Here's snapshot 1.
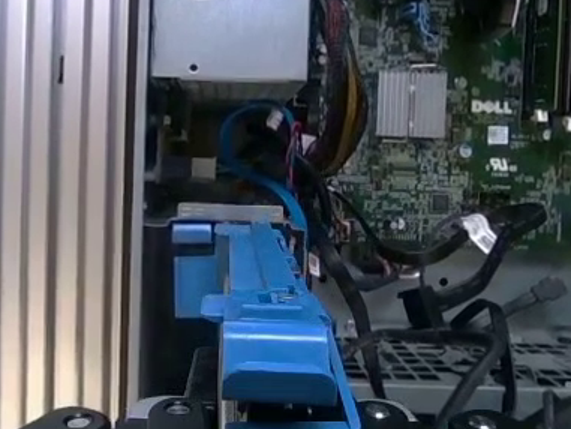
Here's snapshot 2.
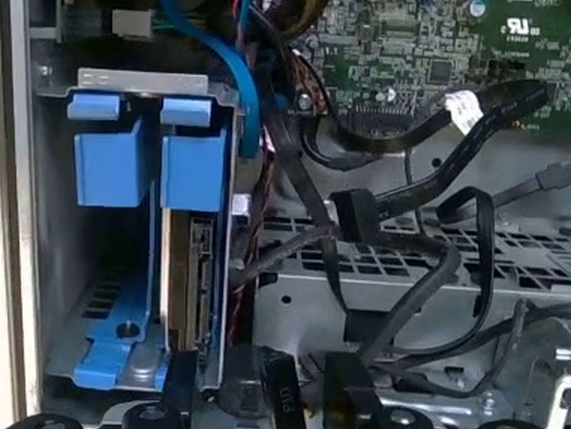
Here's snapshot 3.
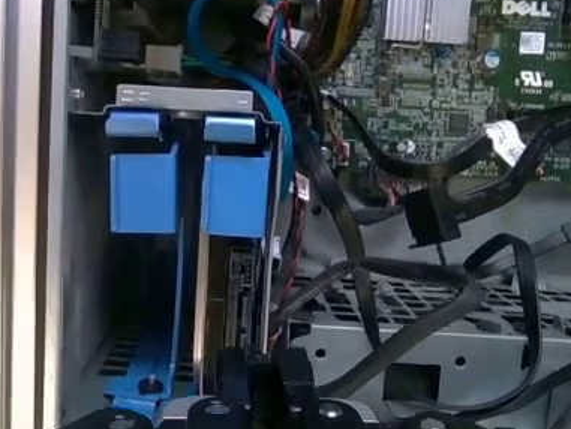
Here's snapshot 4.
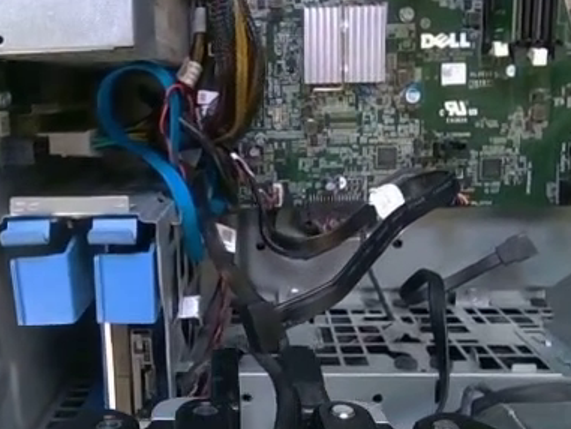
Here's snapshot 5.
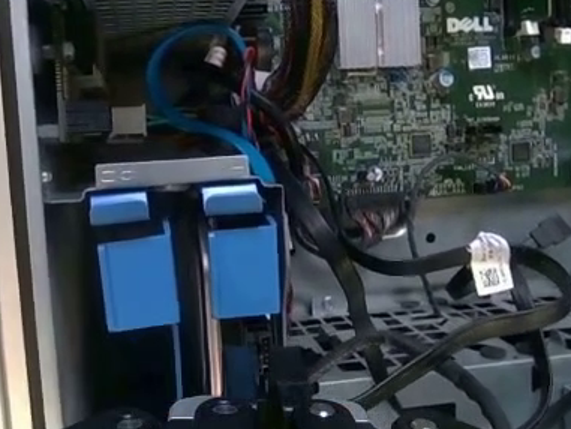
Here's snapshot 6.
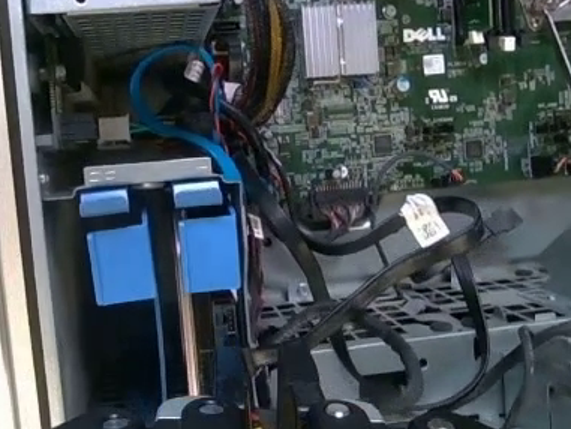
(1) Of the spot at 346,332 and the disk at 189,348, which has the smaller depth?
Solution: The disk at 189,348.
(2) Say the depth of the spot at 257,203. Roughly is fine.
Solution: ~250 millimeters.
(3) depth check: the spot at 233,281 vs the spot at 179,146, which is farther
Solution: The spot at 179,146.
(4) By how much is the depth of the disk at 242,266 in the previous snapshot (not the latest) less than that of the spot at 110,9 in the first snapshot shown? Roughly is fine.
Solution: 216 millimeters.
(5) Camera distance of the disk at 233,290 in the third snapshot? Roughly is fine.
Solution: ~203 millimeters.
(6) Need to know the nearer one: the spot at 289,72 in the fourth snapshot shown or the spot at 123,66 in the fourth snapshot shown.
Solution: The spot at 123,66 in the fourth snapshot shown.
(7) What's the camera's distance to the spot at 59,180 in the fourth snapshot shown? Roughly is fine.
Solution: ~240 millimeters.
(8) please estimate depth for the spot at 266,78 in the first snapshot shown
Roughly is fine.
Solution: ~235 millimeters.
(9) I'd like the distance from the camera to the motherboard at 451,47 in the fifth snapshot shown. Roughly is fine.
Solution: ~326 millimeters.
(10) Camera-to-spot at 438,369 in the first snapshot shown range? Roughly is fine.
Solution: ~348 millimeters.
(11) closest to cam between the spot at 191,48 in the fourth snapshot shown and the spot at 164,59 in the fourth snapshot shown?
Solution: The spot at 164,59 in the fourth snapshot shown.
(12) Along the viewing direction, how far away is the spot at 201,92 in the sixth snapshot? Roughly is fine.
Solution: ~264 millimeters.
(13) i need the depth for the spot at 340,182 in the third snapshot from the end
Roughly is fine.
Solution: ~343 millimeters.
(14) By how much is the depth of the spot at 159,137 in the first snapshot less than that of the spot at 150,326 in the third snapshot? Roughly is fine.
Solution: 43 millimeters.
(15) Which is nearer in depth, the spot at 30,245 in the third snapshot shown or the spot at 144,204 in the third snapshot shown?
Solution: The spot at 144,204 in the third snapshot shown.
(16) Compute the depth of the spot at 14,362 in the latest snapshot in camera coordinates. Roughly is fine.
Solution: ~351 millimeters.
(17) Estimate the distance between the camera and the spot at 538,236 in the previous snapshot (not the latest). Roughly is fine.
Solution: ~344 millimeters.
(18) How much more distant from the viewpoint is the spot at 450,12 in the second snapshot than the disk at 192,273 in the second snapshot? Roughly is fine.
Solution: ~100 millimeters.
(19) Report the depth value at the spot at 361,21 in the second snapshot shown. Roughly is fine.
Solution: ~320 millimeters.
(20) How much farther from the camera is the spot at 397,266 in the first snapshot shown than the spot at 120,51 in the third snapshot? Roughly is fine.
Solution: 195 millimeters.
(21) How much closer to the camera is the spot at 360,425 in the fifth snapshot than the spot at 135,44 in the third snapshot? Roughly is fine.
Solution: 84 millimeters.
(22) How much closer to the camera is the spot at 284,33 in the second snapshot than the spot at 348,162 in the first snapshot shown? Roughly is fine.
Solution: 129 millimeters.
